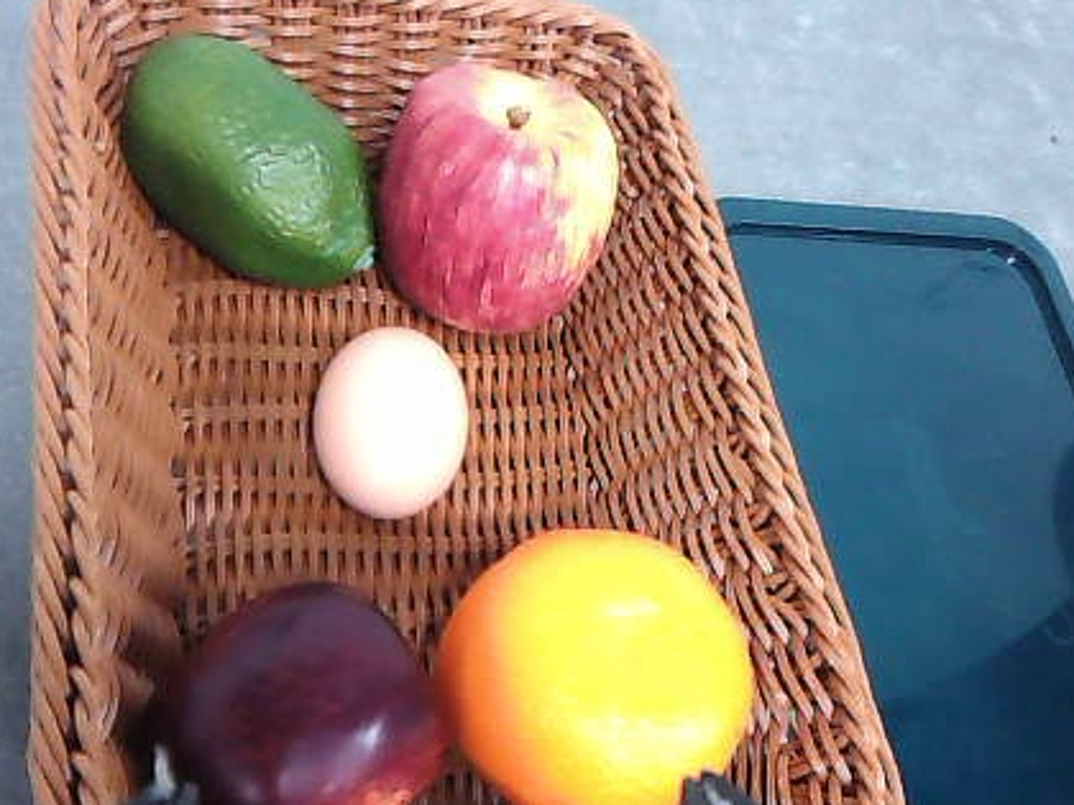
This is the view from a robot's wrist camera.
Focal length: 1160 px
Q: To move the basket seen at (111, 560) closer to the middle of the picture, which way would it have to go, right or left? Format: JSON
A: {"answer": "right"}
Q: If the picture were mirrored vertically, on which side of the green fruit seen at (244, 154) would the apple show up, left or right? Format: JSON
A: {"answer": "right"}
Q: Sweeping your eyes across this photo in one direction, from which side, left or right, should you start so that the apple is seen before the dark red fruit seen at (297, 724)? Format: JSON
A: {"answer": "right"}
Q: Right or left: which direction should I push the green fruit seen at (244, 154) to widen its gap from the photo's centre line? Format: JSON
A: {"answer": "left"}
